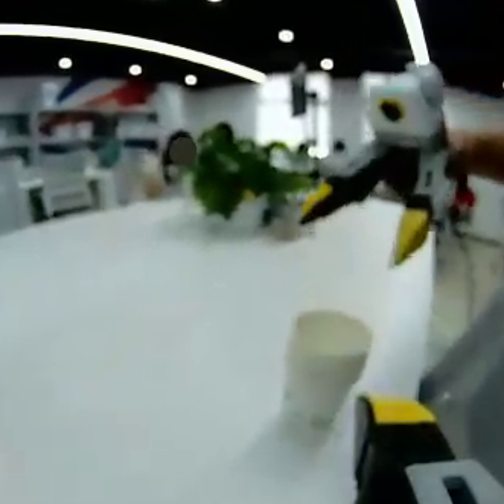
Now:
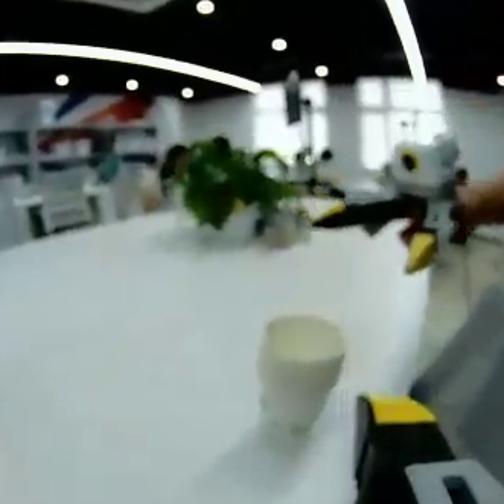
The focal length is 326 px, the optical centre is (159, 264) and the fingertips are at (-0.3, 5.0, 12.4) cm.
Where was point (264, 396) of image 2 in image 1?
[288, 387]
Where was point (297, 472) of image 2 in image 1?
[318, 465]
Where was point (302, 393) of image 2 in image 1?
[327, 386]
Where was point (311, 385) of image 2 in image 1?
[336, 379]
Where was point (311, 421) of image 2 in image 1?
[333, 413]
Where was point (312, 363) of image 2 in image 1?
[341, 357]
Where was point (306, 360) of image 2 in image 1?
[335, 354]
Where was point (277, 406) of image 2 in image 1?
[301, 397]
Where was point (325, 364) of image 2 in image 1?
[351, 359]
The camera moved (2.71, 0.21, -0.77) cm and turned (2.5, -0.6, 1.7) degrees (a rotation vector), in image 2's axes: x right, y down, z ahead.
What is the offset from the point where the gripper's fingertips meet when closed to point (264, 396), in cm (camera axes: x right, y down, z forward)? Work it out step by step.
Match in image 1: (288, 387)
Lens distortion: too large to triangulate
Estimated depth ≈ 24.5 cm
Right of the camera ≈ 8.7 cm
Down from the camera ≈ 11.0 cm
From the fingertips = (right, down, depth) - fingertips = (8.7, 11.0, 24.5) - (-0.3, 5.0, 12.4) = (9.0, 6.0, 12.1) cm
If I closed now, would that point be between the fingertips? no
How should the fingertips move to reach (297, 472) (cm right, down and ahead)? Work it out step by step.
Match in image 1: (318, 465)
Lens distortion: too large to triangulate
Estimated depth ≈ 22.1 cm
Right of the camera ≈ 12.0 cm
Down from the camera ≈ 18.1 cm
From the fingertips = (right, down, depth) - fingertips = (12.0, 18.1, 22.1) - (-0.3, 5.0, 12.4) = (12.3, 13.1, 9.7) cm
If I closed now, would that point be between the fingertips? no
